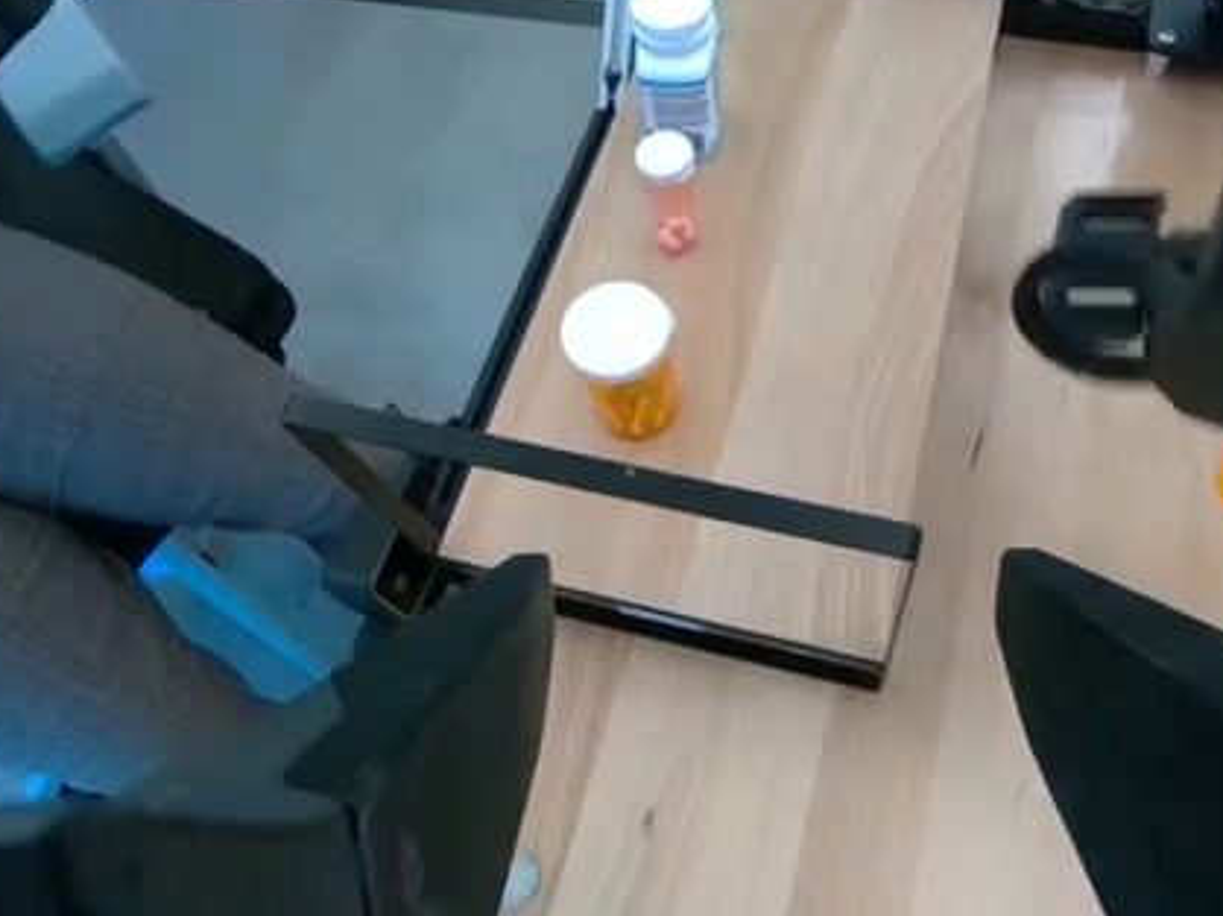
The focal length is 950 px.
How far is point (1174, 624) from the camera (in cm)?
8.4
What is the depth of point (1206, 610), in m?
0.419
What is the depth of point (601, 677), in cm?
43.1
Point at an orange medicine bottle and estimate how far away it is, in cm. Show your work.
Position in the image: (618, 320)
Edge pixels: (585, 381), (674, 336)
Span in pixels = sqrt((674 - 585)^2 + (381 - 336)^2) = 100 px
Actual span ≈ 4.0 cm
Distance = focal length * actual span / span in pixels = 950 * 4.0 / 100 = 38.0 cm
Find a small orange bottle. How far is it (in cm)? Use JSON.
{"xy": [662, 156], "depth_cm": 43.0}
